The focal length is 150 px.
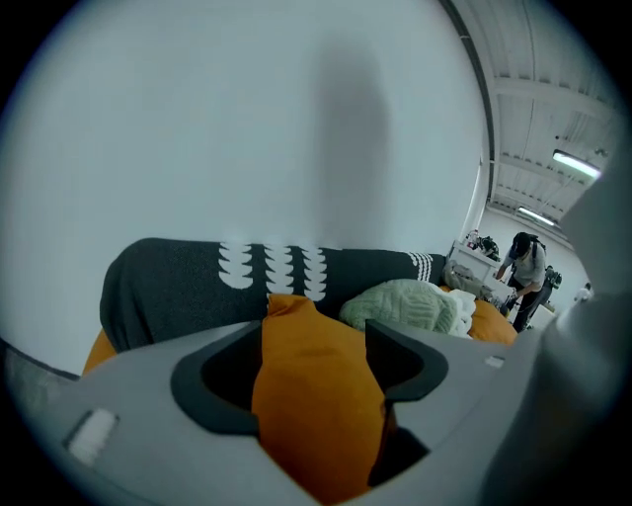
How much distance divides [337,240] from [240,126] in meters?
0.284

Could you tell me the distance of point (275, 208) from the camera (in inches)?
9.53

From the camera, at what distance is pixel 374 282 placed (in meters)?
0.349

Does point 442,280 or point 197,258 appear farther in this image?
point 442,280

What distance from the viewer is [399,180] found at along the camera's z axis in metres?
0.379

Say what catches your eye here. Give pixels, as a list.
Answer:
- person (527, 266)
- cushion (316, 395)

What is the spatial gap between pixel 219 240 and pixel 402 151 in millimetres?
495

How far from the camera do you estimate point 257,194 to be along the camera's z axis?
0.218m

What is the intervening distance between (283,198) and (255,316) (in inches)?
7.56

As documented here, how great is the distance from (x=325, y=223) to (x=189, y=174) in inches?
9.93

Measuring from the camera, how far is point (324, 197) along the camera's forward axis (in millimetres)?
282

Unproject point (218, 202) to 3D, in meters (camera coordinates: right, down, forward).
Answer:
(-0.144, -0.072, 0.192)

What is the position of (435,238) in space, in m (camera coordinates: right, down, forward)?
(0.714, -0.071, 0.746)

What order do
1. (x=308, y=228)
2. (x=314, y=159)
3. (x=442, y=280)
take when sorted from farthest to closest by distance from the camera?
(x=442, y=280) → (x=308, y=228) → (x=314, y=159)

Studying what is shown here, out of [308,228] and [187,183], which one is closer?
[187,183]

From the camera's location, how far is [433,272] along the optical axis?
0.660 metres

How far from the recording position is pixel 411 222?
0.503m

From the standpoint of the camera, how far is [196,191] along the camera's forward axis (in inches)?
6.66
